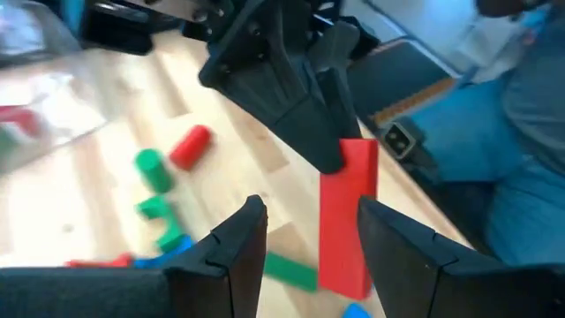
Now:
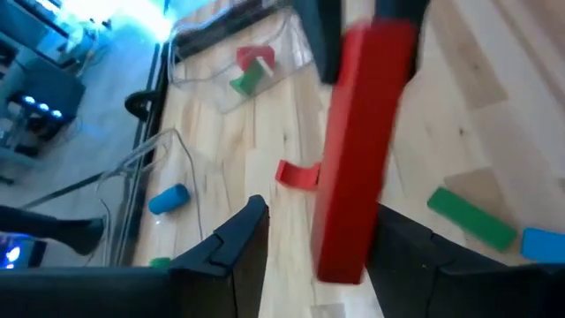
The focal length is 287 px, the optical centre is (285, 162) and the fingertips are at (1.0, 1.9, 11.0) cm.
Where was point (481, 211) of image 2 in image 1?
[293, 262]
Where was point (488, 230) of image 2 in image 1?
[301, 277]
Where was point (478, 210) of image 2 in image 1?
[290, 261]
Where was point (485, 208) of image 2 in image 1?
[295, 258]
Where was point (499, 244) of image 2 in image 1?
[311, 285]
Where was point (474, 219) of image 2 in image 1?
[289, 270]
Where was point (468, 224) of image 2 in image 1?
[285, 275]
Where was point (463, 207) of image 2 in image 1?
[279, 261]
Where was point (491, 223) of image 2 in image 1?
[303, 271]
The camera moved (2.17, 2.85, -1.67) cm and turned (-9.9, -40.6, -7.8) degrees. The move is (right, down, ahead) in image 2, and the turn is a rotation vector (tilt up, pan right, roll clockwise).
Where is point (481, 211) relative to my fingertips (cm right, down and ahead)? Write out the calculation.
Same point in image 1: (293, 262)
Lens distortion: small
Corrected for the turn = (293, 262) rotated by (9.9, 40.6, 7.8) degrees = (520, 246)
Disparity in x = 520 - 481 = 39 px
Pixels from centre = 520 - 285 = 235 px
Depth = (focal length · move right - pixels from centre · move ahead) / disparity = (287 · 2.17 - 235 · (-1.67)) / 39 = (622.79 - (-392.45)) / 39 = 1015.24 / 39 = 26.0 cm
Right of the camera ≈ 18.0 cm
Down from the camera ≈ 4.6 cm
From the fingertips = (right, down, depth) - fingertips = (18.0, 4.6, 26.0) - (1.0, 1.9, 11.0) = (17.0, 2.7, 15.0) cm
Would the fingertips close on that exact spot? no
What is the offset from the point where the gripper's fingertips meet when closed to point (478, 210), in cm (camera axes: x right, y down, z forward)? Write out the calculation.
Same point in image 1: (290, 261)
Lens distortion: small
Corrected for the turn = (290, 261) rotated by (9.9, 40.6, 7.8) degrees = (516, 244)
Disparity in x = 516 - 478 = 38 px
Pixels from centre = 516 - 285 = 231 px
Depth = (focal length · move right - pixels from centre · move ahead) / disparity = (287 · 2.17 - 231 · (-1.67)) / 38 = (622.79 - (-385.77)) / 38 = 1008.56 / 38 = 26.5 cm
Right of the camera ≈ 18.0 cm
Down from the camera ≈ 4.6 cm
From the fingertips = (right, down, depth) - fingertips = (18.0, 4.6, 26.5) - (1.0, 1.9, 11.0) = (17.0, 2.7, 15.5) cm
Would the fingertips close on that exact spot? no
